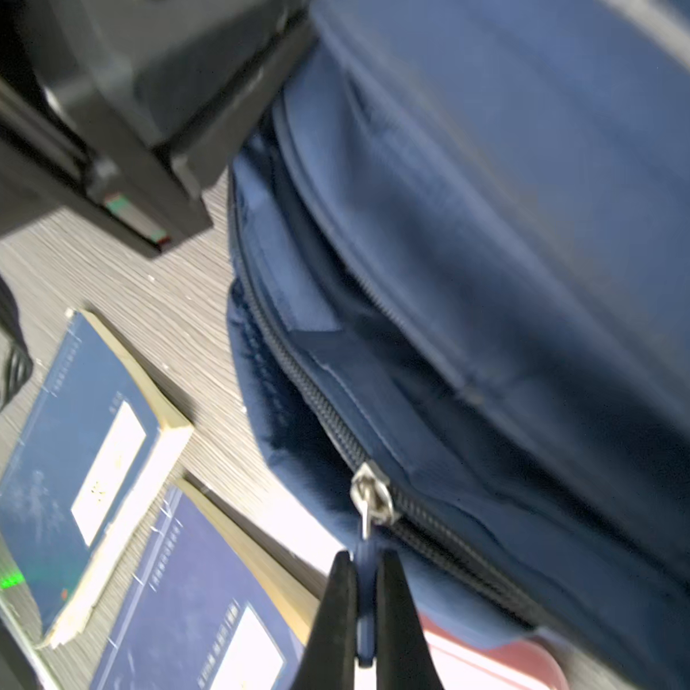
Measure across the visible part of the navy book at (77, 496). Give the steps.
Real span ≈ 18.8 cm
Opposite edges: (33, 598), (137, 362)
Span in pixels = √((137 - 33)² + (598 - 362)²) = 258 px
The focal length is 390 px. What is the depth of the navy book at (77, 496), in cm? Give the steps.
Distance from the camera = focal length · real span / span in pixels = 390 · 18.8 / 258 = 28.4 cm
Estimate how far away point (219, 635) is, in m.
0.216
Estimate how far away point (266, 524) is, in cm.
22.8
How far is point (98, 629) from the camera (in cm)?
27.8
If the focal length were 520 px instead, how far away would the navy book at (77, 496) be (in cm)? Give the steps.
Distance from the camera = focal length · real span / span in pixels = 520 · 18.8 / 258 = 37.9 cm
